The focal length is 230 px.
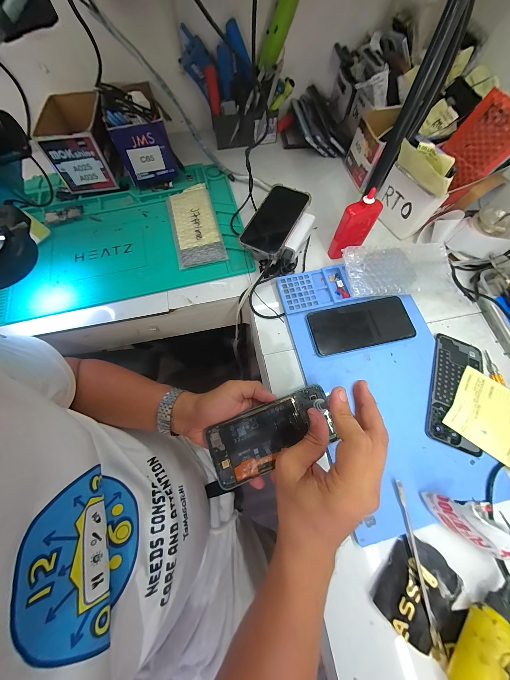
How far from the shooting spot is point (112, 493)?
28.8 cm

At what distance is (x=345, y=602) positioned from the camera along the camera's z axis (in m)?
0.272

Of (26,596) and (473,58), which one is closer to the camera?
(26,596)

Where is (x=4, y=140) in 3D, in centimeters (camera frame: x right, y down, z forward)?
(-31.3, -24.9, 27.9)

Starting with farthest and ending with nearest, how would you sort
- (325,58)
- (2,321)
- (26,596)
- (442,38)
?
(325,58), (2,321), (442,38), (26,596)

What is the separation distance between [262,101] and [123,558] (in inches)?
30.52

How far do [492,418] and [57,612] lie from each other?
51.8cm

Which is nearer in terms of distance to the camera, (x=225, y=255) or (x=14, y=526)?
(x=14, y=526)

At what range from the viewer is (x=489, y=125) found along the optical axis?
1.137 feet

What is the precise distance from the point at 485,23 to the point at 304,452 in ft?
2.356

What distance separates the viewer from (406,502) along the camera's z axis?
29.1cm

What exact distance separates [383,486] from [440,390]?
16.1 centimetres

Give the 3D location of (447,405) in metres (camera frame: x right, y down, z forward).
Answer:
(0.275, 0.093, 0.332)

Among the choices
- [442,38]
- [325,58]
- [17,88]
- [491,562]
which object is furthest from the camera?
[325,58]

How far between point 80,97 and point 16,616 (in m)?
0.801

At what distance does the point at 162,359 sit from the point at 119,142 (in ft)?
1.658

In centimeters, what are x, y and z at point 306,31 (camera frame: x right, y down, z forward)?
(9.5, -57.9, 42.0)

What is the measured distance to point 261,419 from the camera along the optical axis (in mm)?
310

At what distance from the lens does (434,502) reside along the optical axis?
0.278m

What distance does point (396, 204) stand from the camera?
41.2cm

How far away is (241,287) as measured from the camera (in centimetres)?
40.0

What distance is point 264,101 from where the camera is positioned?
46.3 centimetres

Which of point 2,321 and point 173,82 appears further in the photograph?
point 173,82
